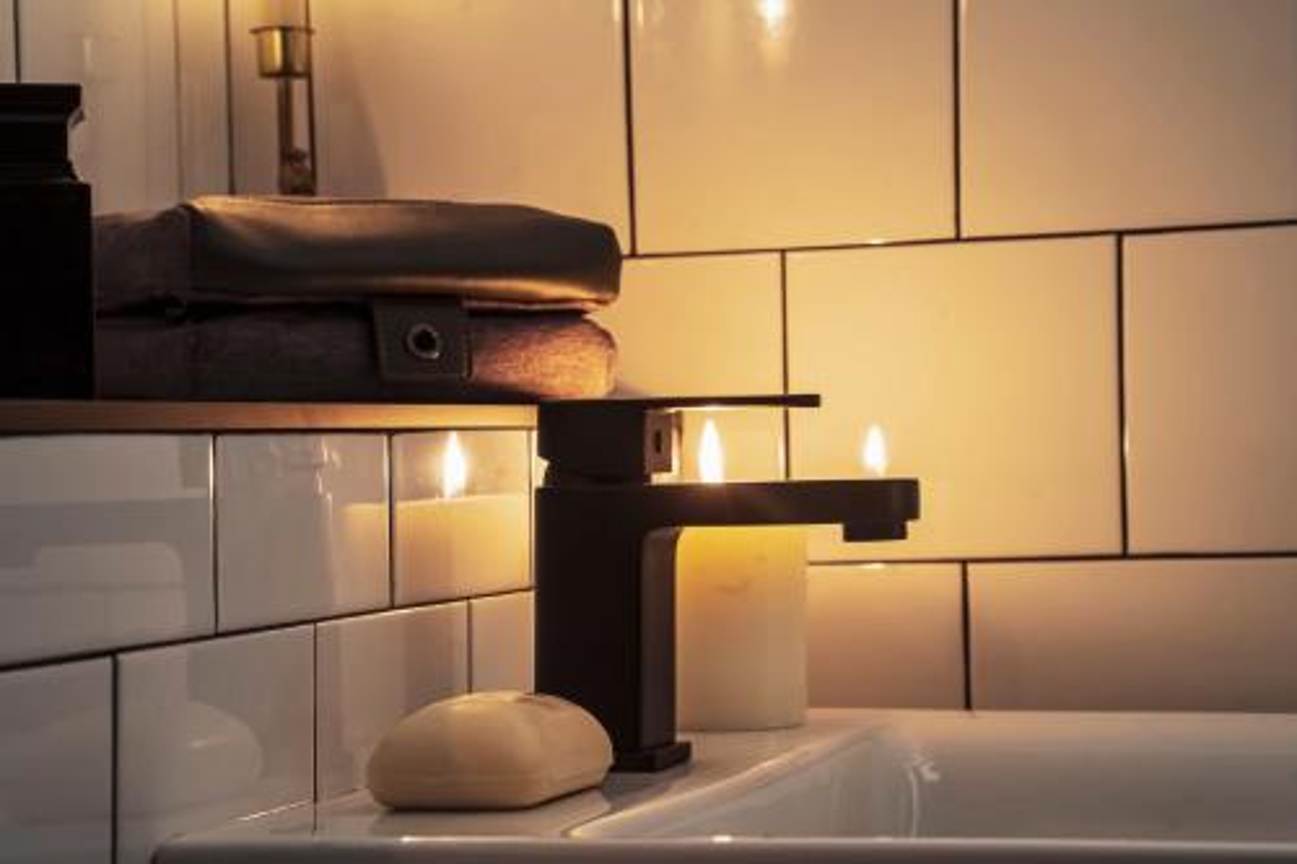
Query: the depth at the lit candle at x=740, y=618?
[A] 1.7 m
[B] 3.8 m
Result: A
Query: Tell me if the black faucet is beyond 3 m from the camera.
[A] No
[B] Yes
Result: A
Query: Which of the white ceramic tile at x=966, y=390 or the spot at x=361, y=439 is the shorter distance from the camera?
[A] the white ceramic tile at x=966, y=390
[B] the spot at x=361, y=439
Result: B
